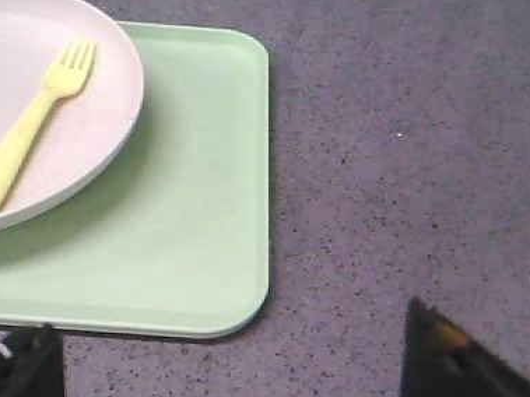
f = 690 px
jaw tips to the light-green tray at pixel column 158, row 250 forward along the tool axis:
238 mm.
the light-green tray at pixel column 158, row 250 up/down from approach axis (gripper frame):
95 mm down.
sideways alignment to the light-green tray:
35 mm left.
